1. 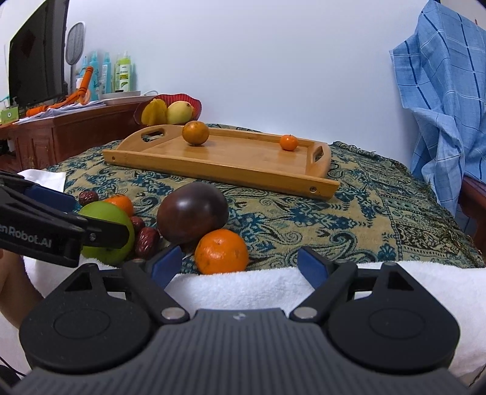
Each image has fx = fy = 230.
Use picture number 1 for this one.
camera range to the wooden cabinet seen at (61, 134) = 445 mm.
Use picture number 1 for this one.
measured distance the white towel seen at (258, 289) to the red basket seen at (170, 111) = 591 mm.
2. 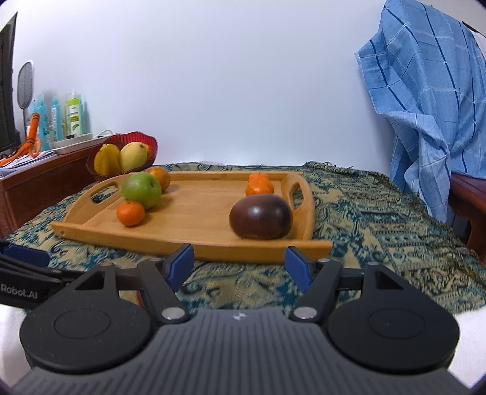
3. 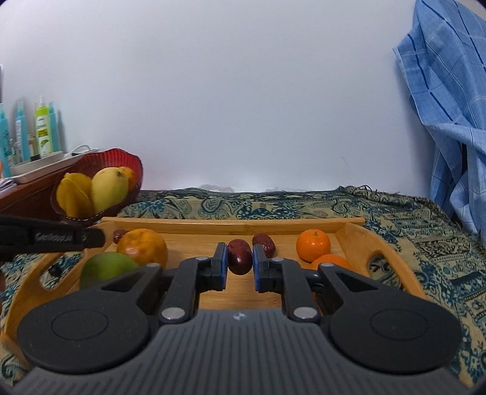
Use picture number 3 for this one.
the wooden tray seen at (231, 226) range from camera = 285 mm.
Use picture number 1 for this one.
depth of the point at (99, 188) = 283 mm.
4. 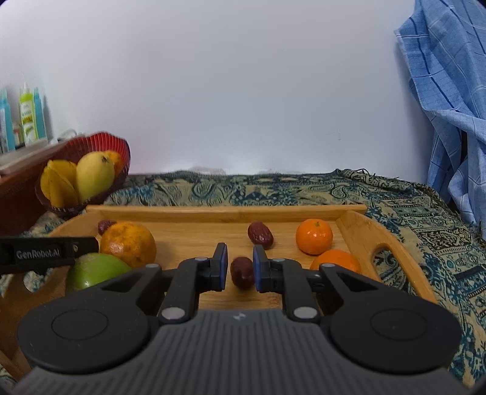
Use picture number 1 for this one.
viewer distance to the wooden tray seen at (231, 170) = 289 mm.
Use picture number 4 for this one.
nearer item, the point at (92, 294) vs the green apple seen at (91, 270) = The point at (92, 294).
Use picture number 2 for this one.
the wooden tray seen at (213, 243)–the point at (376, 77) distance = 687 mm.
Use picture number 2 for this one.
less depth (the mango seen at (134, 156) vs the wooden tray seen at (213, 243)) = The wooden tray.
